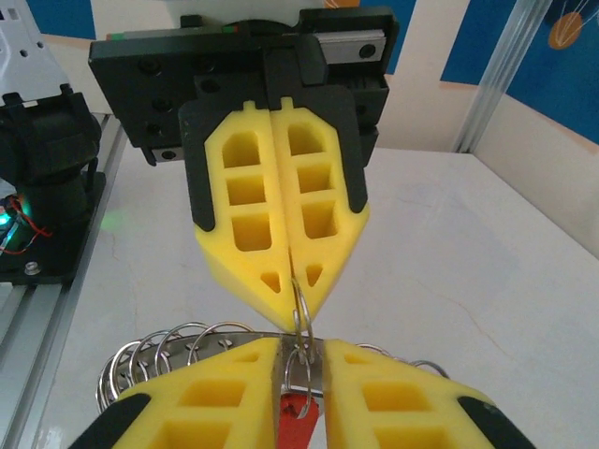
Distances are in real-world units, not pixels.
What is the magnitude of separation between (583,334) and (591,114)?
15.60 inches

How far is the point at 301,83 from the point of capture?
110 mm

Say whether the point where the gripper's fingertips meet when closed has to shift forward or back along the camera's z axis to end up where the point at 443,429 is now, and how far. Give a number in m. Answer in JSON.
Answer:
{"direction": "back", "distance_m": 0.037}

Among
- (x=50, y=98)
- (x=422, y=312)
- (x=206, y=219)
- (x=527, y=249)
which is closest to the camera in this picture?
(x=206, y=219)

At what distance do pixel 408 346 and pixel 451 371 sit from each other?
0.147 feet

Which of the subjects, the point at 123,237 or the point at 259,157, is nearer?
the point at 259,157

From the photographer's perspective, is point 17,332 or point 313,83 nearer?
point 313,83

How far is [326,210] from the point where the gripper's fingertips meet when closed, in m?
0.04

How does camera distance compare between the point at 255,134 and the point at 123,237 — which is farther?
the point at 123,237

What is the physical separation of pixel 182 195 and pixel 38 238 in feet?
0.57

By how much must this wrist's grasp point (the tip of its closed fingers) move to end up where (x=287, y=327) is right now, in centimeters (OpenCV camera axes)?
(-0.4, -0.5, 0.8)

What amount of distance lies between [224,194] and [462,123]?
85.9 cm

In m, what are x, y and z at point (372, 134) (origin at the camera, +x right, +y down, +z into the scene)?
(0.032, -0.039, 0.158)

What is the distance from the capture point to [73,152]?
0.35 meters

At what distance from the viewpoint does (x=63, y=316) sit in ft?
1.08

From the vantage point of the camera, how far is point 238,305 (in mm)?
369

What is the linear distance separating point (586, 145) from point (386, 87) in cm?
65.9

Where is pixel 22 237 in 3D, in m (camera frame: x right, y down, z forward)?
(-0.287, 0.013, 0.380)

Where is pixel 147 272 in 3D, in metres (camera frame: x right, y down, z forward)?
(-0.157, 0.050, 0.383)

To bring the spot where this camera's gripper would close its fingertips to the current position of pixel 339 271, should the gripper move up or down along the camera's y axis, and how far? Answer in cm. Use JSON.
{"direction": "up", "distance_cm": 2.0}

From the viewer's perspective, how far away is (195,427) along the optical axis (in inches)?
2.29

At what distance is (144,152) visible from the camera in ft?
0.49

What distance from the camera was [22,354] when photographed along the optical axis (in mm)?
296

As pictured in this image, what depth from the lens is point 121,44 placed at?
108 mm

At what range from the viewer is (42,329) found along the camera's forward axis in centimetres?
31.5

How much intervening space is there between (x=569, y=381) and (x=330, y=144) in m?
0.41

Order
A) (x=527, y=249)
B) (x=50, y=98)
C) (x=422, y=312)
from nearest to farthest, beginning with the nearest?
(x=50, y=98) → (x=422, y=312) → (x=527, y=249)
